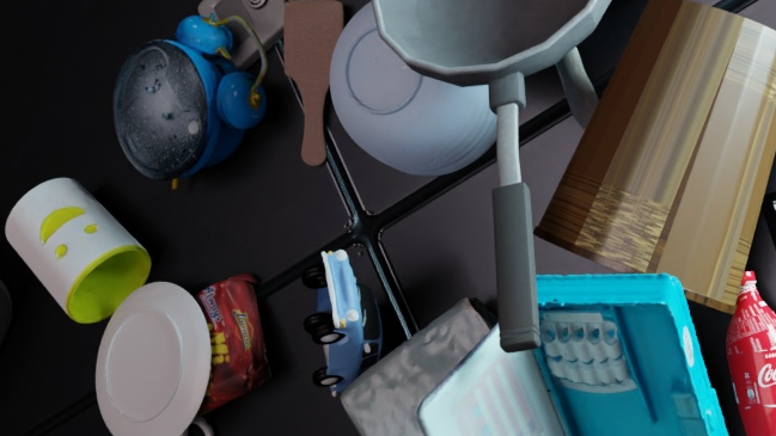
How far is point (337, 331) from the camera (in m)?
0.77
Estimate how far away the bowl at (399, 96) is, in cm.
82.4
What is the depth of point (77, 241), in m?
0.92
